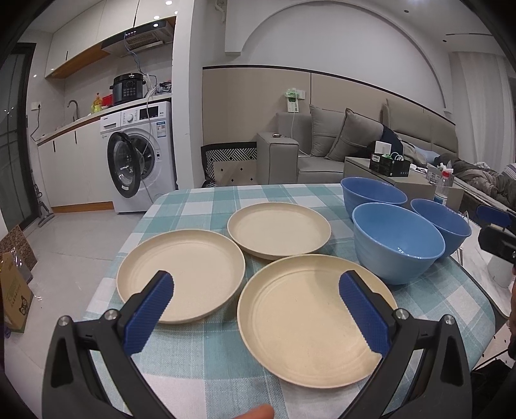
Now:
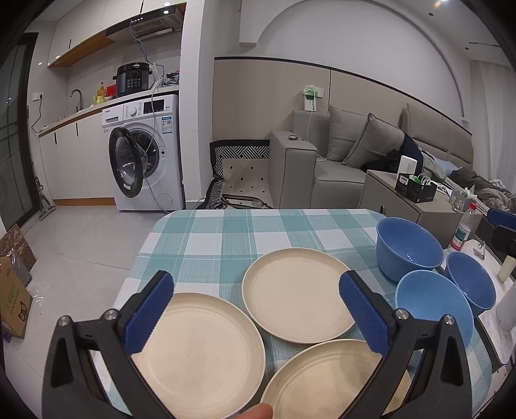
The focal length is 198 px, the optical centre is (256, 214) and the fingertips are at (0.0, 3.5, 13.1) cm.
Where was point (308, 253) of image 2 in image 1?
[284, 206]
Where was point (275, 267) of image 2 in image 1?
[256, 217]
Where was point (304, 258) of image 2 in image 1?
[281, 210]
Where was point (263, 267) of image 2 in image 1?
[246, 216]
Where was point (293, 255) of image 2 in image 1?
[272, 208]
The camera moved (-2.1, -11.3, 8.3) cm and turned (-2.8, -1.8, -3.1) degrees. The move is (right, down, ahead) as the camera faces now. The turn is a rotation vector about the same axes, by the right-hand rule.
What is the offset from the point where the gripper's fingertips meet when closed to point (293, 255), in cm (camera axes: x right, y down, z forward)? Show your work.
Match in image 1: (272, 208)
Lens distortion: small
With the camera's turn undone = (272, 208) rotated by (2.8, 1.8, 3.1) degrees = (279, 199)
Parallax in y = 199 - 255 = -56 px
Pixels from centre = 199 - 214 = -15 px
Depth = (focal length * move down - pixels from centre * move ahead) / parallax = (198 * (-11.3) - (-15) * 8.3) / (-56) = (-2237.4 - (-124.5)) / (-56) = -2112.9 / (-56) = 37.7 cm
Right of the camera: about 7.3 cm
Down from the camera: about 8.0 cm
Offset = (right, down, depth) - fingertips = (7.3, 8.0, 37.7) - (0.0, 3.5, 13.1) = (7.3, 4.5, 24.6) cm
Would the fingertips close on that exact spot? no
